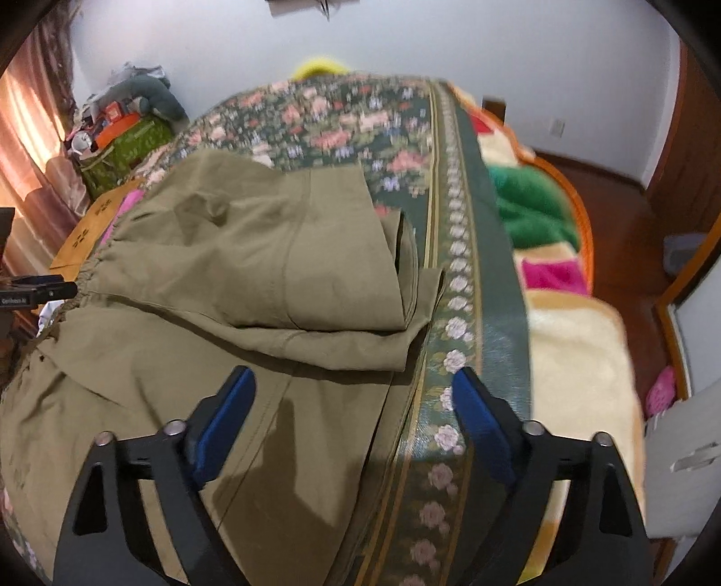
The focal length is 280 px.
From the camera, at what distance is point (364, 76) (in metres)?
0.480

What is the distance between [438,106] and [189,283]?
16.46 inches

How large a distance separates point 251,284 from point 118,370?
11.9 cm

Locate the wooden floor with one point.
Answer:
[622,217]

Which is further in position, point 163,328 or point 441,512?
point 163,328

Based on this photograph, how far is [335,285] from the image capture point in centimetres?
13.6

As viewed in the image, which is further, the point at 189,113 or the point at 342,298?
the point at 189,113

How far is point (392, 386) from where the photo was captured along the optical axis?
0.442 feet

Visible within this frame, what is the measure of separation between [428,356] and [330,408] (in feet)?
0.188

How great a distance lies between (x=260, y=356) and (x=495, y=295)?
0.468 ft

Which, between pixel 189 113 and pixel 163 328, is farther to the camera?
pixel 189 113

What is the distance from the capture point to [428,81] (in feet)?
1.457

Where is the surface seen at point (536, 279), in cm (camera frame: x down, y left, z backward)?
(-1.3, -13.0, -16.4)

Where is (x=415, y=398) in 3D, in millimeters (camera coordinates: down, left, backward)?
(48, -31, -127)

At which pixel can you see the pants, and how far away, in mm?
[253, 253], 153 mm

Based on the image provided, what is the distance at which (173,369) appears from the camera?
0.152 meters

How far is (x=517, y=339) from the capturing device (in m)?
0.123

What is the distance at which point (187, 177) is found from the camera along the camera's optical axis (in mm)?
244

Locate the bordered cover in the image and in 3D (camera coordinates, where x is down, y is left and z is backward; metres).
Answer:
[455, 316], at (0.010, -0.057, -0.146)

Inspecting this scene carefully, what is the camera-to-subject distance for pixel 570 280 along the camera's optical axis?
0.555 ft
